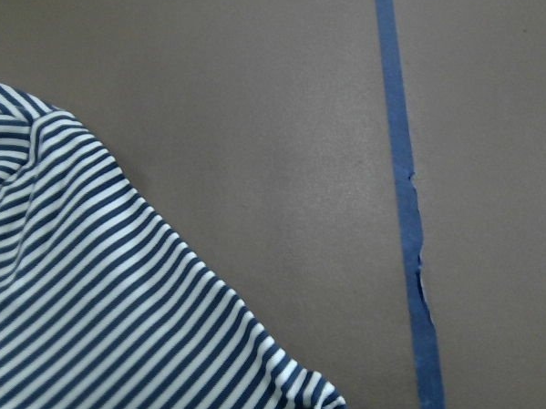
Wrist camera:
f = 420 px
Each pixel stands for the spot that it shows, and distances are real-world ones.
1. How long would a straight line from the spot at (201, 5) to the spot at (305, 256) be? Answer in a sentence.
From the spot at (201, 5) to the spot at (305, 256) it is 162 mm.
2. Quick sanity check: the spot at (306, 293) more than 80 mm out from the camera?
yes
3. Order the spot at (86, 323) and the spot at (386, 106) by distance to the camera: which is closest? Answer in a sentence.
Depth-wise, of the spot at (86, 323) and the spot at (386, 106), the nearer is the spot at (86, 323).
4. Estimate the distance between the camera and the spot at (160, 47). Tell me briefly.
The depth of the spot at (160, 47) is 236 mm.
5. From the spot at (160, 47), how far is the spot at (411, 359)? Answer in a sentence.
The distance separating the spot at (160, 47) and the spot at (411, 359) is roughly 202 mm.
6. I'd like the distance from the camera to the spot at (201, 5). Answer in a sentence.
Seen from the camera, the spot at (201, 5) lies at a depth of 248 mm.
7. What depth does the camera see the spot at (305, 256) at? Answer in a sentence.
The spot at (305, 256) lies at roughly 186 mm from the camera.
